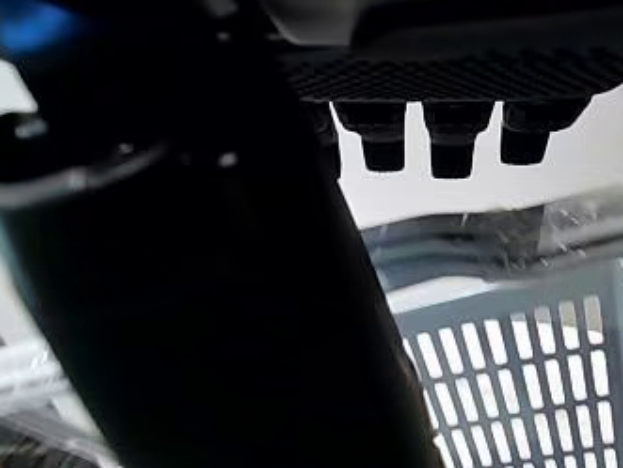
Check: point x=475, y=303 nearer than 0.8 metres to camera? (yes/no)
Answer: yes
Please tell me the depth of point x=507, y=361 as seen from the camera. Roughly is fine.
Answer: about 0.35 metres
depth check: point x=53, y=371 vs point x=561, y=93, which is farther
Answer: point x=53, y=371
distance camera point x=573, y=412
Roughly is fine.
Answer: about 0.36 metres
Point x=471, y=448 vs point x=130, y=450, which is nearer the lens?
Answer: point x=130, y=450
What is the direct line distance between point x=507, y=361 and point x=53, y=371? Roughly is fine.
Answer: about 0.27 metres
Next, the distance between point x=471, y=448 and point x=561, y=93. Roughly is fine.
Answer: about 0.36 metres
